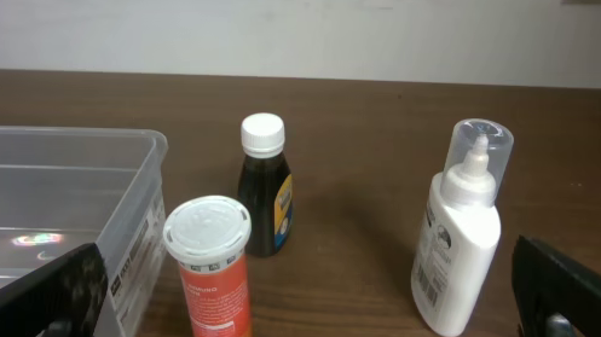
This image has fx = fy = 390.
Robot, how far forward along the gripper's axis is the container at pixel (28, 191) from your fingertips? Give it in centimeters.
18.8 cm
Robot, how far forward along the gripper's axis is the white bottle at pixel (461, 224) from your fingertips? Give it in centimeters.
9.7 cm
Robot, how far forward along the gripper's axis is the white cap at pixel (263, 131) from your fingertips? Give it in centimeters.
16.5 cm
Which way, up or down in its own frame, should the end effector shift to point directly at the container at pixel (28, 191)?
down
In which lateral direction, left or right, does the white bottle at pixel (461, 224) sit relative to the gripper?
right
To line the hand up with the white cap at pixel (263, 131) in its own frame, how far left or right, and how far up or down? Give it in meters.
left by 0.021 m, then down by 0.044 m
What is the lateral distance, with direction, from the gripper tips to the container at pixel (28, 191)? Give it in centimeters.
left by 21.4 cm
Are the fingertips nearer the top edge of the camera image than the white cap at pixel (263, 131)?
no
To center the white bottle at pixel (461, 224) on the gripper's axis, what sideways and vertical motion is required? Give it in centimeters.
right by 9.0 cm, then down by 6.6 cm
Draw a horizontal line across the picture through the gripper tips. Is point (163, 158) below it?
no
